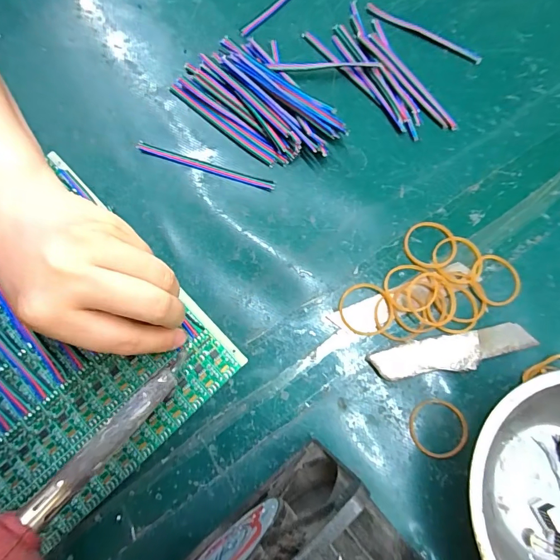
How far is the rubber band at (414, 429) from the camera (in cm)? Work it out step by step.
Edges: (438, 398), (438, 460)
Physical size ≈ 3.5 cm
Apparent size = 460 − 398 = 62 px
Focal length ≈ 390 px
Distance from the camera = focal length × physical size ÷ apparent size = 390 × 3.5 ÷ 62 = 22.0 cm
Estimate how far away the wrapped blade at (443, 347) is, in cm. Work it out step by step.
Edges: (374, 369), (533, 338)
Physical size ≈ 9.8 cm
Apparent size = √((533 − 374)² + (369 − 338)²) = 162 px
Distance from the camera = focal length × physical size ÷ apparent size = 390 × 9.8 ÷ 162 = 23.6 cm
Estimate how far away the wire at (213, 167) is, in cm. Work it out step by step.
Edges: (137, 146), (274, 188)
Physical size ≈ 9.9 cm
Apparent size = √((274 − 137)² + (188 − 146)²) = 143 px
Distance from the camera = focal length × physical size ÷ apparent size = 390 × 9.9 ÷ 143 = 27.0 cm
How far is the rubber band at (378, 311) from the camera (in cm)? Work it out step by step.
Edges: (338, 309), (393, 309)
Physical size ≈ 3.4 cm
Apparent size = 393 − 338 = 55 px
Distance from the camera = focal length × physical size ÷ apparent size = 390 × 3.4 ÷ 55 = 24.1 cm
